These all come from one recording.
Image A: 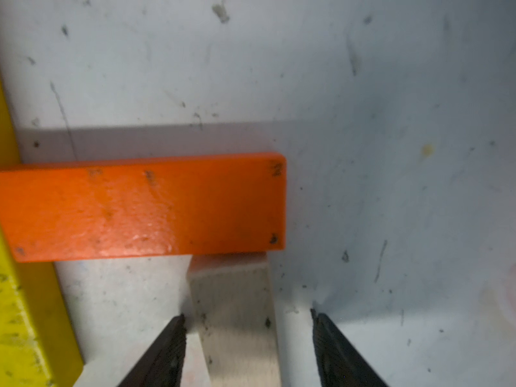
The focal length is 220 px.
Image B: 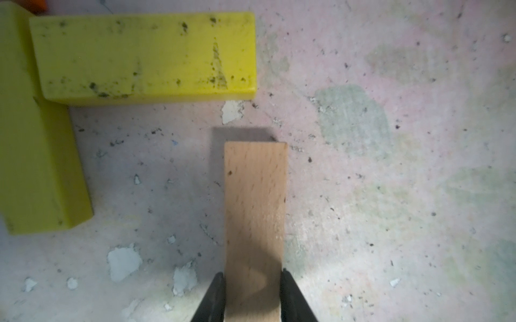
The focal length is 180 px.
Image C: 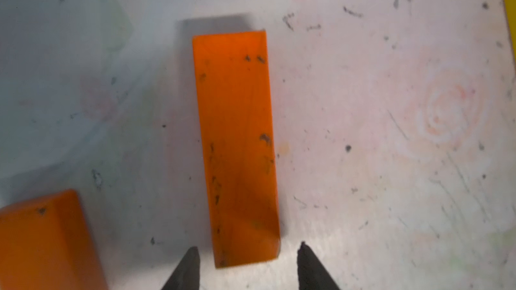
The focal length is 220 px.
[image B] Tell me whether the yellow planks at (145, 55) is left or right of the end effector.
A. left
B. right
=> A
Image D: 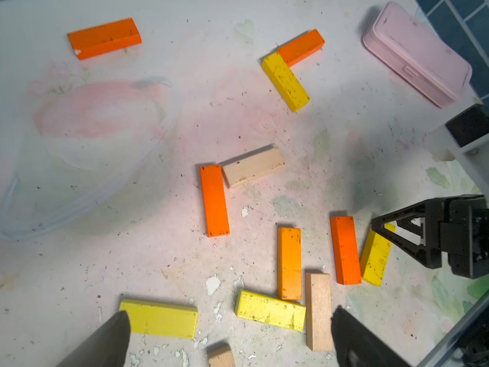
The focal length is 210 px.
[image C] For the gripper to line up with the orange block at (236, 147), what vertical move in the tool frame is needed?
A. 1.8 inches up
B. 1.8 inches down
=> A
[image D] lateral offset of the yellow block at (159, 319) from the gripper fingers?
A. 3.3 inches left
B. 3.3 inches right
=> A
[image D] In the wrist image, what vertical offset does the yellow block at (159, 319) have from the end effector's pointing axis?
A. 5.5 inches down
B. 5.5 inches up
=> A
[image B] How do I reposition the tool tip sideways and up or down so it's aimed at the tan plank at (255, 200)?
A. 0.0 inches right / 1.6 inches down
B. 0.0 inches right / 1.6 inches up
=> B
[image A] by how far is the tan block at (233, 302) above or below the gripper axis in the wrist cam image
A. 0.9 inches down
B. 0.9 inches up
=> B
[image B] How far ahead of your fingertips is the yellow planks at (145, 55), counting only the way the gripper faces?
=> 1.0 inches
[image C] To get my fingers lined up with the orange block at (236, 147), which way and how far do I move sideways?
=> 0.2 inches left
